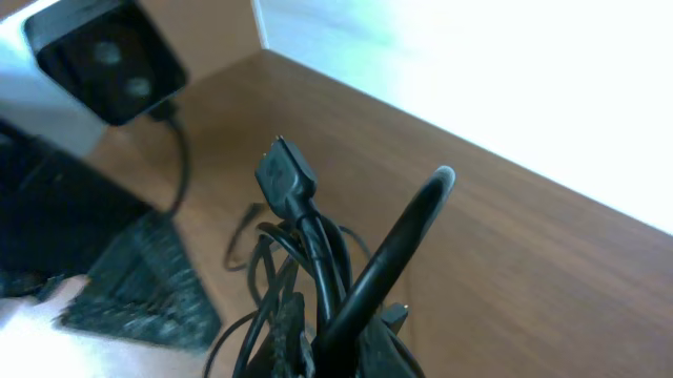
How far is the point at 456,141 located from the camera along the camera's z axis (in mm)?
612

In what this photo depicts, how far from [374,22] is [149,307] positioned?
603 millimetres

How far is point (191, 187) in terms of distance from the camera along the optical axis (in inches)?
22.45

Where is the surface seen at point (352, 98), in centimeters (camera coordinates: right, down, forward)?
(4.1, -19.1, 72.4)

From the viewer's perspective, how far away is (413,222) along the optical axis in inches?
3.06

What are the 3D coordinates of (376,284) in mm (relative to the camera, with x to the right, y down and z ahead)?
(9, 21, 74)

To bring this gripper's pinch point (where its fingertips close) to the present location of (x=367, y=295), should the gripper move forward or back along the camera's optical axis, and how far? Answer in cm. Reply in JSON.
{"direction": "back", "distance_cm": 2.2}

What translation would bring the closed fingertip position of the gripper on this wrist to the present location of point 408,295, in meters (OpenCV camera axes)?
(0.093, 0.098, 0.327)

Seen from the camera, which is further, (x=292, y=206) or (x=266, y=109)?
(x=266, y=109)

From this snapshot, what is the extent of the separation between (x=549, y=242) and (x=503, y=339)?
0.537 ft

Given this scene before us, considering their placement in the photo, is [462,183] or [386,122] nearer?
[462,183]

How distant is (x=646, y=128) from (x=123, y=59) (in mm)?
541

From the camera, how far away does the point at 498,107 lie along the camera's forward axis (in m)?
0.533

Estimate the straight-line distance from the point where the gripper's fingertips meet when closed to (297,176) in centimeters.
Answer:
4.1

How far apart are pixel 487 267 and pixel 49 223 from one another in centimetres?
44.5

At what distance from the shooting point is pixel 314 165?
59.1 cm

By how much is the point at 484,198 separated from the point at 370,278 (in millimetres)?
497

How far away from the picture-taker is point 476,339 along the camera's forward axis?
1.250ft

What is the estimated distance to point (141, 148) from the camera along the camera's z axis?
64.7 centimetres

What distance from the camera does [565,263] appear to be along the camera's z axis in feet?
1.436

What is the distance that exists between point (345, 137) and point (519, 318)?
0.398 meters

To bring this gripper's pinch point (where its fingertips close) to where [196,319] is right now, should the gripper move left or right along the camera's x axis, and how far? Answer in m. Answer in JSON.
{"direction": "left", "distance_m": 0.057}

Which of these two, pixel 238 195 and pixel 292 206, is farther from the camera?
pixel 238 195

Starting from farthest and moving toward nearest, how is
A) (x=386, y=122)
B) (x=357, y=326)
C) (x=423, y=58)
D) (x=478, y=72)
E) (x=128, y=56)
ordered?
(x=386, y=122) → (x=423, y=58) → (x=478, y=72) → (x=128, y=56) → (x=357, y=326)

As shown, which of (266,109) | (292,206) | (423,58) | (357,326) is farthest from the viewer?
(266,109)

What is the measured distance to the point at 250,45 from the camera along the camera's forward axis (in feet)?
2.866

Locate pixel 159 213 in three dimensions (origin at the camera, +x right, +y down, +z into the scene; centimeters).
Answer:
(-8.5, 1.3, 16.7)
